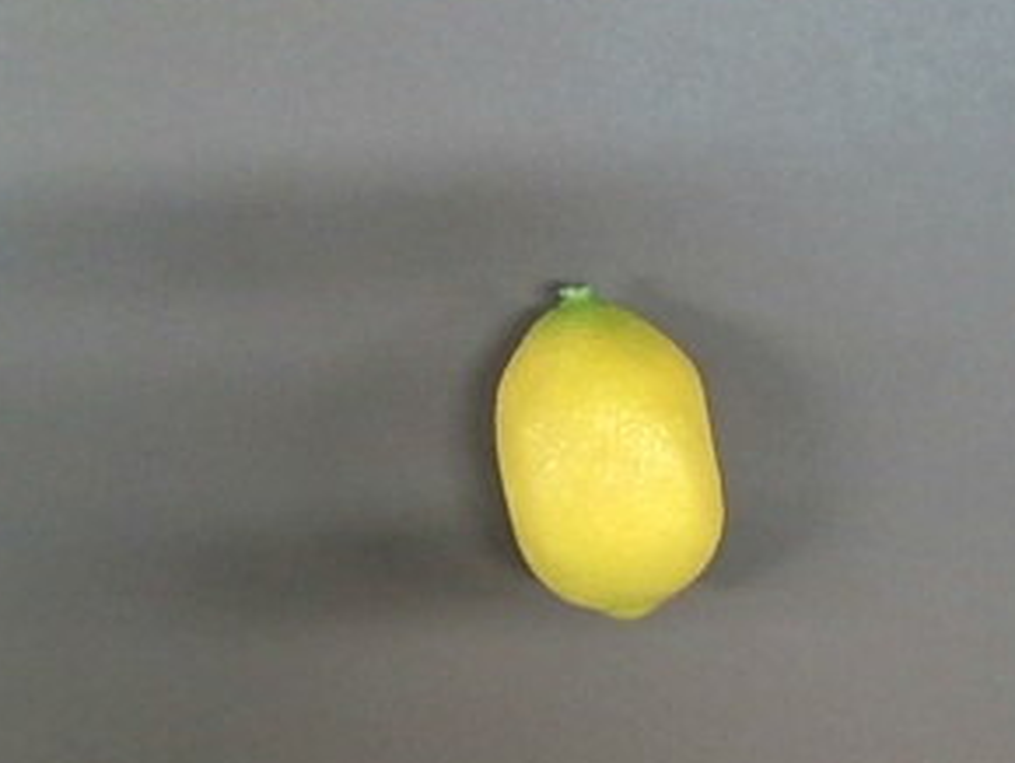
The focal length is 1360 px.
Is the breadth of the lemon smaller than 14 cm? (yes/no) yes
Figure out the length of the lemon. Roughly 9.3 cm at its longest.
